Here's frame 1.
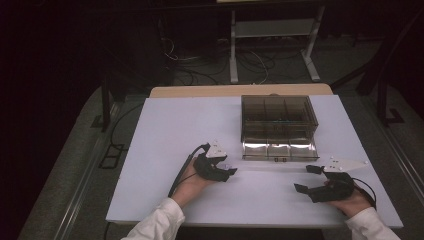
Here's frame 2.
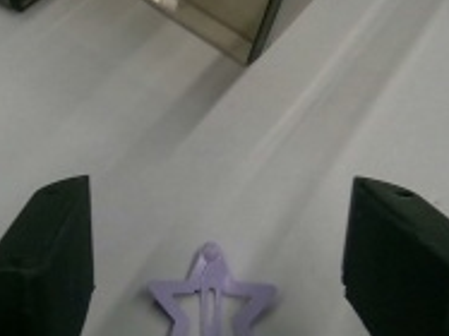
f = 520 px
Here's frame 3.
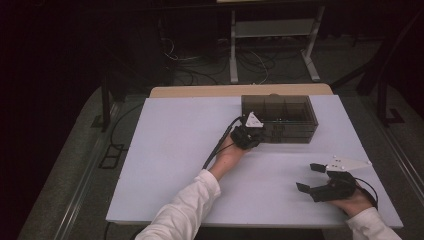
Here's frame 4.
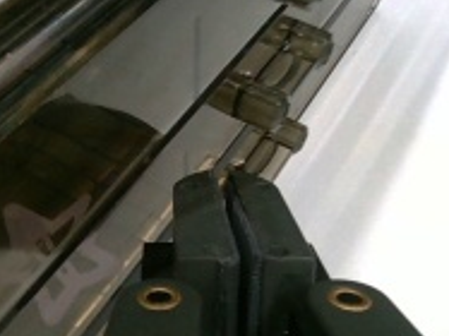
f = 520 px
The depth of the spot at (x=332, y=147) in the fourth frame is 7 inches.
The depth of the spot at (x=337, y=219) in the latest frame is 7 inches.
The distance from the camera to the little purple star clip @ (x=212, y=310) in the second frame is 5 inches.
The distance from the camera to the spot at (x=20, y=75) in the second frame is 6 inches.
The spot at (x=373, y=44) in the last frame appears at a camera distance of 9 inches.
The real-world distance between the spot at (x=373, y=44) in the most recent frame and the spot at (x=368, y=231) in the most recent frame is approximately 4 inches.
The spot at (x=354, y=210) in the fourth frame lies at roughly 7 inches from the camera.
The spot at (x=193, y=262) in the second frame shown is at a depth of 5 inches.
